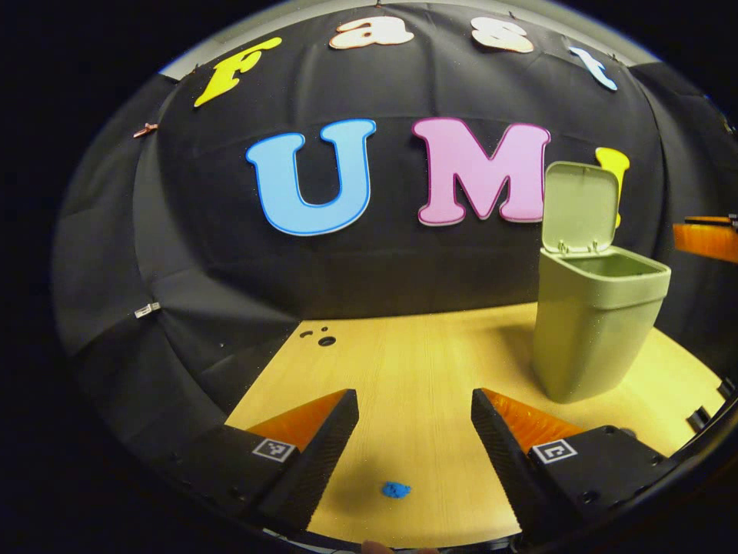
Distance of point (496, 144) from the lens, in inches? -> 17.3 in.
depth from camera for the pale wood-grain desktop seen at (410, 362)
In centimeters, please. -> 53.5 cm.
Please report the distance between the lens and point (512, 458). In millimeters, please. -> 55 mm.
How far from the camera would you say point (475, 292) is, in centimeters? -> 64.4 cm.
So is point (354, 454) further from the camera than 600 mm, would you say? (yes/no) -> No.
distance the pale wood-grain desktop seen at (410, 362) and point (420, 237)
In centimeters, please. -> 34.0 cm.
